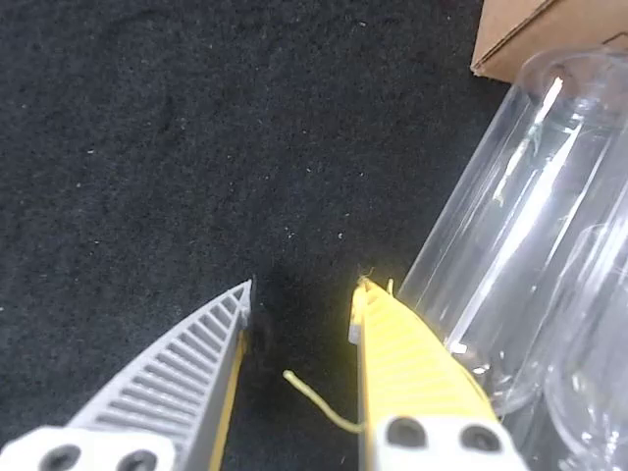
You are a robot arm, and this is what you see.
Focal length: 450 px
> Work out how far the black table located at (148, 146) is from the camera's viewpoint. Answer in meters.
0.149
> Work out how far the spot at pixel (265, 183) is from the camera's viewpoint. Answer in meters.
0.153
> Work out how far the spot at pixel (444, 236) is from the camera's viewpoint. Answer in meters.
0.157
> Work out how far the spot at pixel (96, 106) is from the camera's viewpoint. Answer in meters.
0.148
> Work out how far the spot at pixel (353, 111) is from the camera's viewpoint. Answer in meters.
0.157
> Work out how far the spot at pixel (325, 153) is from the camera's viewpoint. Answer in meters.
0.155
